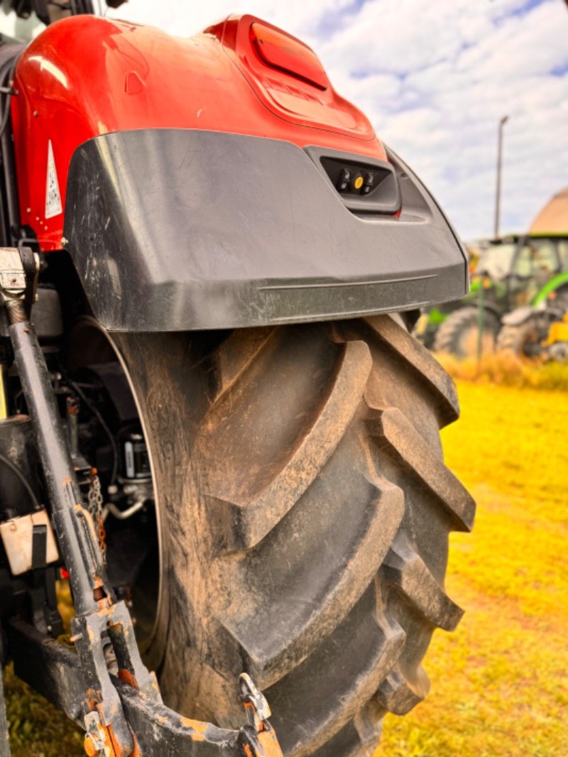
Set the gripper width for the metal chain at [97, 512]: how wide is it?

3 centimetres

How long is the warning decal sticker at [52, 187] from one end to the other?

15 centimetres

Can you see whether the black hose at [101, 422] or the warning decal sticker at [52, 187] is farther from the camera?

The black hose

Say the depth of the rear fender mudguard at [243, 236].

158 centimetres

